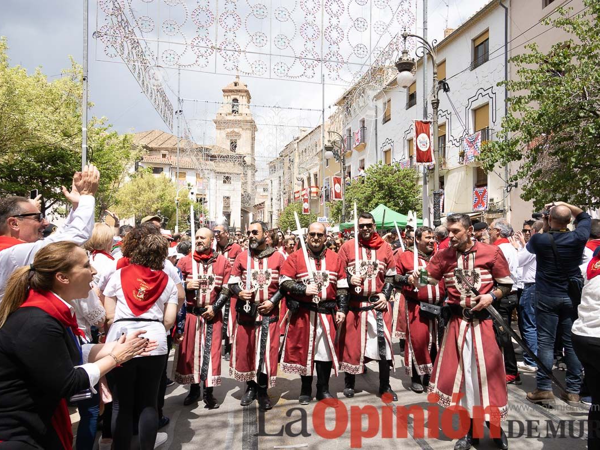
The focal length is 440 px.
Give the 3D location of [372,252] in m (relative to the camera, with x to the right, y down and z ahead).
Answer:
(0.91, 0.35, 5.52)

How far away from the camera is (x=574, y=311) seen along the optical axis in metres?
4.98

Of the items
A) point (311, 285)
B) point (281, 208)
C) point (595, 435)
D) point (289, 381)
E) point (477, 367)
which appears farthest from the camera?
point (281, 208)

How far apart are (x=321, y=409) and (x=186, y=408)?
1527 mm

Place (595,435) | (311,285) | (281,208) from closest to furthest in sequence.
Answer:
(595,435), (311,285), (281,208)

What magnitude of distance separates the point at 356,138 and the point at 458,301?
30359 mm

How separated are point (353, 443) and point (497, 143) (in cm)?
753

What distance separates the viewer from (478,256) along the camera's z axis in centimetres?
400

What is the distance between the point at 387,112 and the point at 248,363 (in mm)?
26299

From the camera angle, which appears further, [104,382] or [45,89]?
[45,89]

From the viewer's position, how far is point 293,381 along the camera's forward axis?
607 centimetres

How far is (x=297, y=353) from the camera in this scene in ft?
16.8

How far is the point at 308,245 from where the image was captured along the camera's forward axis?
5277mm

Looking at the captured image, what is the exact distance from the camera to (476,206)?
1939cm

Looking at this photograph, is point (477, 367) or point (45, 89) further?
point (45, 89)

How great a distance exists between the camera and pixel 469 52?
20.4 metres

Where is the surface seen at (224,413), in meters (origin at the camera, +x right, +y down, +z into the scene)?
(-0.83, 2.08, 4.89)

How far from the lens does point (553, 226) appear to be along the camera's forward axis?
4.79 meters

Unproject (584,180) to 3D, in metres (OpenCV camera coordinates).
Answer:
(4.99, -0.78, 7.60)

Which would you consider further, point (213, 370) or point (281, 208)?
point (281, 208)

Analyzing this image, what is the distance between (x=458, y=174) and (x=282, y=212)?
2959 centimetres

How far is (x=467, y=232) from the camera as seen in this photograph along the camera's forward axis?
4042 mm

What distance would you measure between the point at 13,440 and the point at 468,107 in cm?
2141
